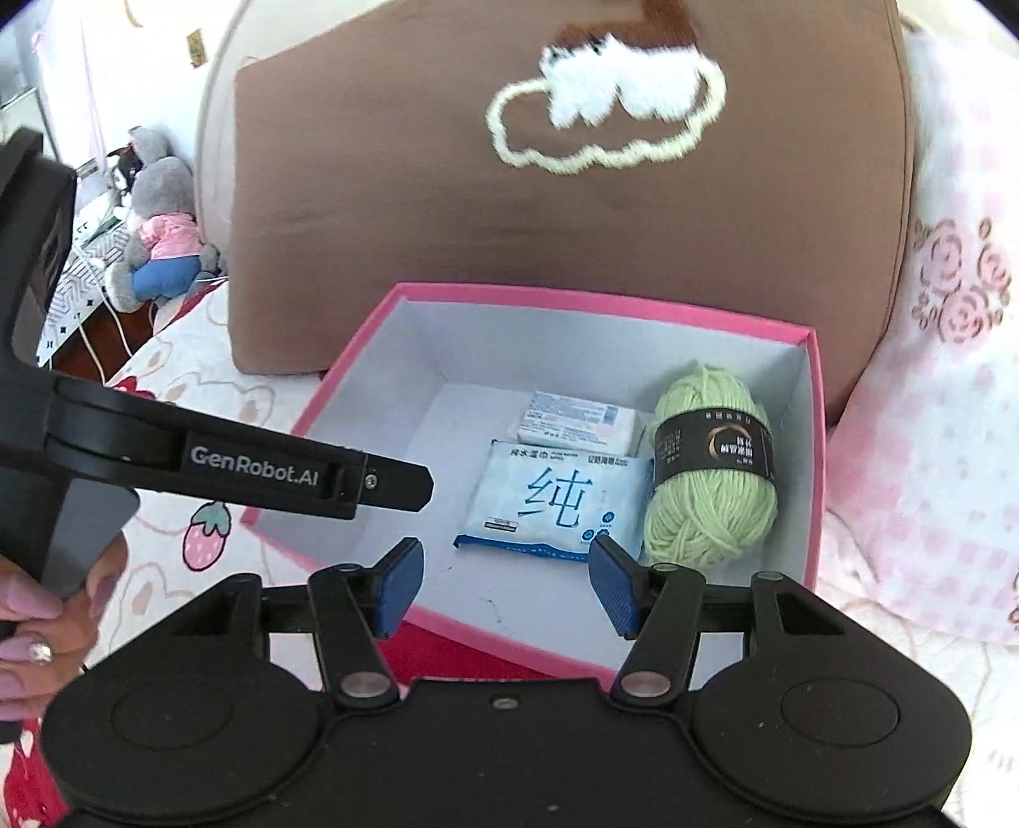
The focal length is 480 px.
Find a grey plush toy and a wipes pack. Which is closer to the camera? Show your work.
Grey plush toy: at (164, 260), depth ≈ 78.1 cm
Wipes pack: at (539, 501), depth ≈ 30.7 cm
Comparison: 30.7 < 78.1
Closer: wipes pack
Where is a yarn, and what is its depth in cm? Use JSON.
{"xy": [705, 516], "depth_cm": 22.7}
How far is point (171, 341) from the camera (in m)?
0.583
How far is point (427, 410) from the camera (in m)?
0.396
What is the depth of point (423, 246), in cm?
31.9
